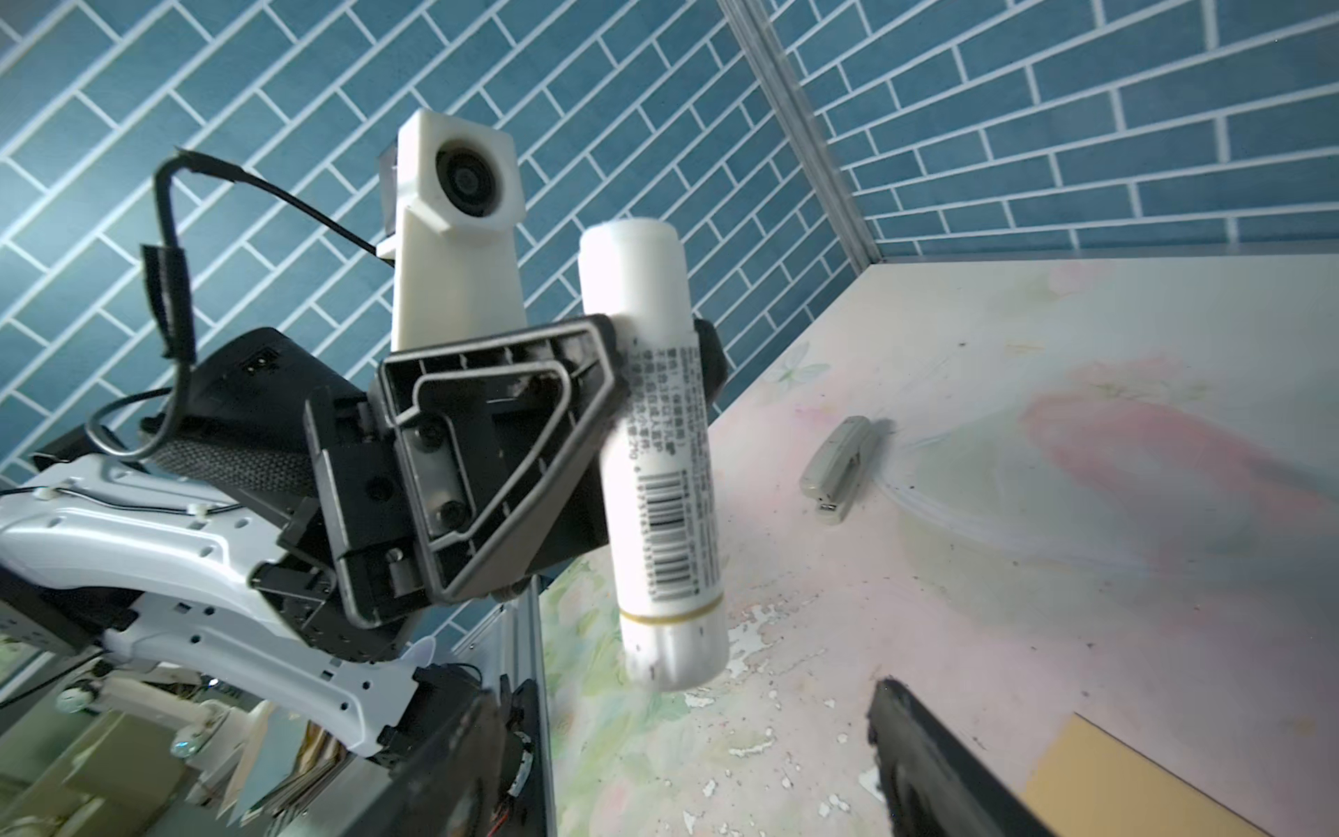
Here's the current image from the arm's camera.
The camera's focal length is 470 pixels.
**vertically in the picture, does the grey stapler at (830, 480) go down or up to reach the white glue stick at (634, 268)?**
up

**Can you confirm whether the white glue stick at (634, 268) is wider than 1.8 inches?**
no

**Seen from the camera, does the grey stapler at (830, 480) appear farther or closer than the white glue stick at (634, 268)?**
farther

